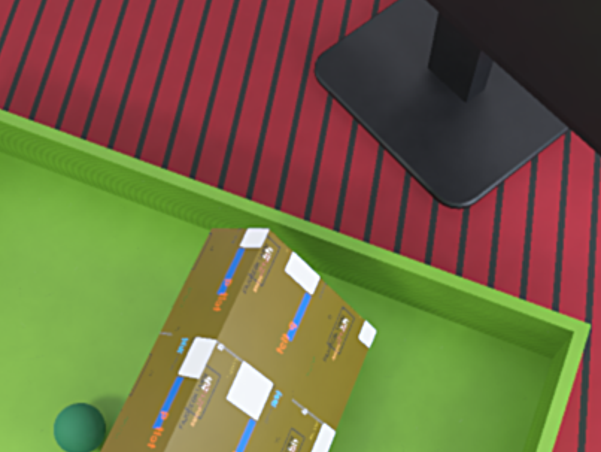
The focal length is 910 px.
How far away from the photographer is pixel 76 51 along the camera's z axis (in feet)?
3.089

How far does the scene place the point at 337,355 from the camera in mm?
727

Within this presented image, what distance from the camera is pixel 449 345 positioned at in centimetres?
79.6

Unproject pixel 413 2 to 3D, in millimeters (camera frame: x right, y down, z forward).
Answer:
(116, -229, 950)

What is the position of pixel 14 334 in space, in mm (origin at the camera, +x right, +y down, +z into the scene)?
(-256, 97, 804)

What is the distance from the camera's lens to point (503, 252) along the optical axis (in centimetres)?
83.8

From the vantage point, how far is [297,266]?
69.1cm

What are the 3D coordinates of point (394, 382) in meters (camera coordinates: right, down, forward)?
(0.081, 0.135, 0.782)

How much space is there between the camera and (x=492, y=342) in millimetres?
797

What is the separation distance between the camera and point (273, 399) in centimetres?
67.3

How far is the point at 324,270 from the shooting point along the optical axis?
821mm

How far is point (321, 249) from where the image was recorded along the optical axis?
0.783 m

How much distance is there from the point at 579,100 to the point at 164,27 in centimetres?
43.7
